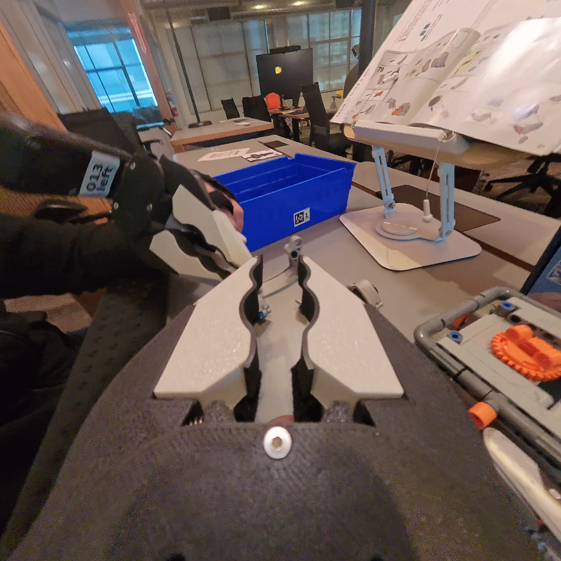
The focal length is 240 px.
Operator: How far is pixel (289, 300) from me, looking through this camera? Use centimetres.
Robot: The camera is 34.6 centimetres from pixel (289, 300).
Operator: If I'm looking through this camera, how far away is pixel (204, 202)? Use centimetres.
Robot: I'd estimate 18.8 centimetres.
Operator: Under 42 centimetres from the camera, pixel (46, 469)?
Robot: yes
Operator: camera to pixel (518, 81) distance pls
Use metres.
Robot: The depth is 0.231 metres.
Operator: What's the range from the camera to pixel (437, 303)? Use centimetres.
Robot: Maybe 30.7 centimetres.
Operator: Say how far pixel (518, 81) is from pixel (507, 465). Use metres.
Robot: roughly 0.334 metres
